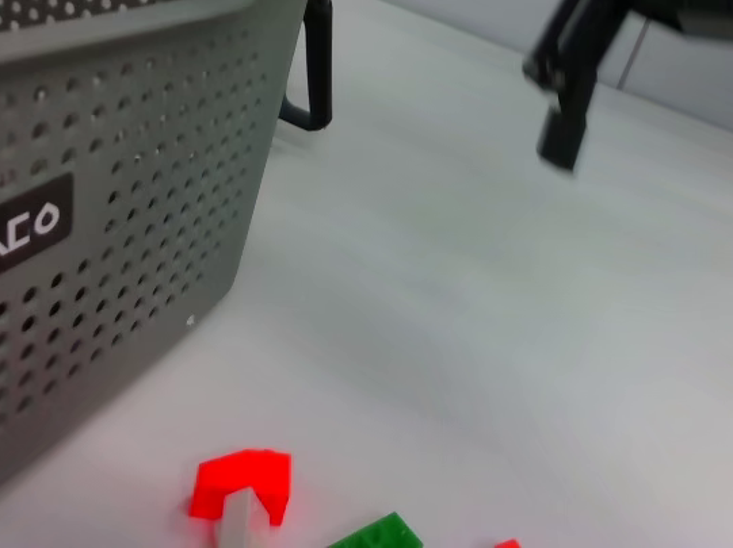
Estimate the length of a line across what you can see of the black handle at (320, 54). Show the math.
Real size ≈ 7.8 cm
Opposite edges: (302, 129), (333, 6)
Size in the image = sqrt((333 - 302)^2 + (129 - 6)^2) = 127 px
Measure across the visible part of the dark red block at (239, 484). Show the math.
Real size ≈ 3.1 cm
Opposite edges: (196, 480), (289, 490)
Size in the image = sqrt((289 - 196)^2 + (490 - 480)^2) = 94 px
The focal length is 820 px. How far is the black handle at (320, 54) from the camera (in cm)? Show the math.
Distance from the camera = focal length * real size / size in the image = 820 * 7.8 / 127 = 50.4 cm
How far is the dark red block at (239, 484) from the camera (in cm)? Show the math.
Distance from the camera = focal length * real size / size in the image = 820 * 3.1 / 94 = 27.0 cm
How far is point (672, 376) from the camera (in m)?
0.435
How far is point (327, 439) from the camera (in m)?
0.327
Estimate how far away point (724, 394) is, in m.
0.434
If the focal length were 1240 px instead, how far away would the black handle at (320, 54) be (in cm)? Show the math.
Distance from the camera = focal length * real size / size in the image = 1240 * 7.8 / 127 = 76.2 cm
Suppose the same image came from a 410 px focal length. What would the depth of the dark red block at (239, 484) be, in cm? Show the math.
Distance from the camera = focal length * real size / size in the image = 410 * 3.1 / 94 = 13.5 cm
